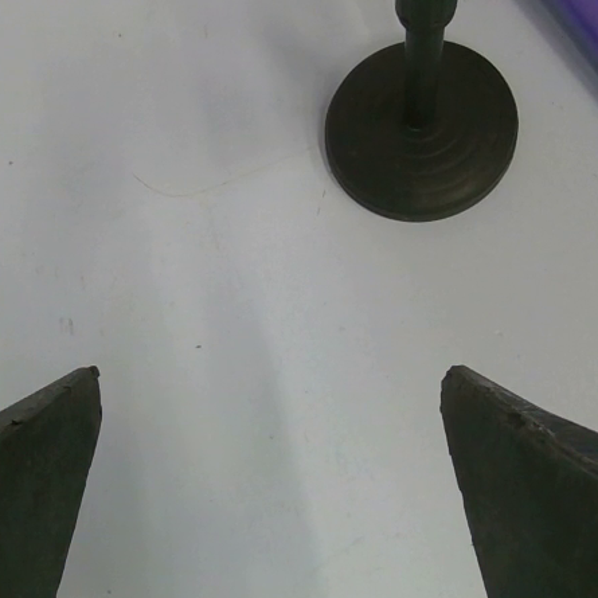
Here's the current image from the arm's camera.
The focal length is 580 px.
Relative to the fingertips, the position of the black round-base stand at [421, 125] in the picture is higher.
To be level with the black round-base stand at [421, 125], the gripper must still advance 0.202m.
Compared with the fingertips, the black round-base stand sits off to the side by 0.082m right.
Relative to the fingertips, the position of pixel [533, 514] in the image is lower.
